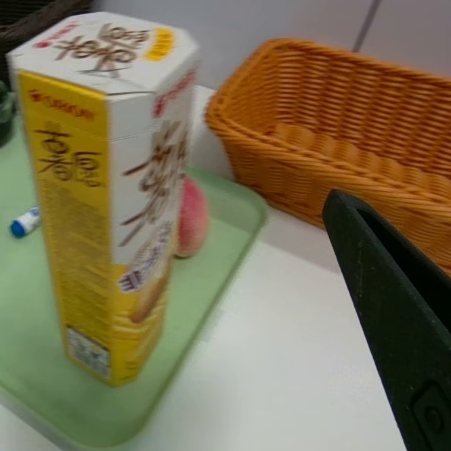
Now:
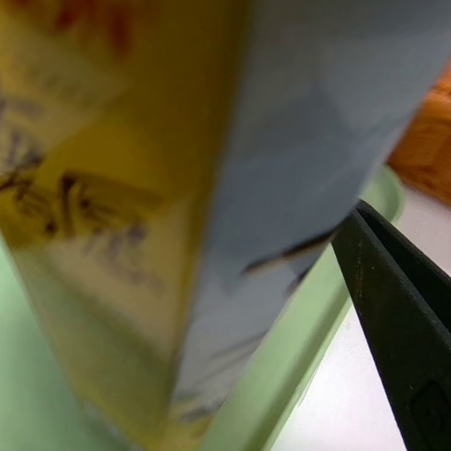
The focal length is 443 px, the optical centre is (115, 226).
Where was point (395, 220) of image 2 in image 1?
[267, 229]
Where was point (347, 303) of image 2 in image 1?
[235, 281]
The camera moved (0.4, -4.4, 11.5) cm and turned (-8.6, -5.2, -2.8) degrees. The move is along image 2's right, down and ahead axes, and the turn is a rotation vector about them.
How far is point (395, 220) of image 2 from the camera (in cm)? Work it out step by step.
In image 1: (267, 229)
Lens distortion: small
Corrected for the turn = (267, 229) rotated by (8.6, 5.2, 2.8) degrees = (317, 170)
Parallax in x = 317 − 395 = -78 px
Pixels from centre = 317 − 115 = 202 px
Depth = (focal length × move right − pixels from centre × move ahead) / parallax = (443 × 0.4 − 202 × 11.5) / (-78) = (177.2 − 2323) / (-78) = -2145.8 / (-78) = 27.5 cm
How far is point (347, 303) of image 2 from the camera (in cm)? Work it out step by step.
In image 1: (235, 281)
Lens distortion: small
Corrected for the turn = (235, 281) rotated by (8.6, 5.2, 2.8) degrees = (277, 222)
Parallax in y = 222 − 303 = -81 px
Pixels from centre = 222 − 226 = -4 px
Depth = (focal length × move down − pixels from centre × move ahead) / parallax = (443 × (-4.4) − (-4) × 11.5) / (-81) = (-1949.2 − (-46)) / (-81) = -1903.2 / (-81) = 23.5 cm
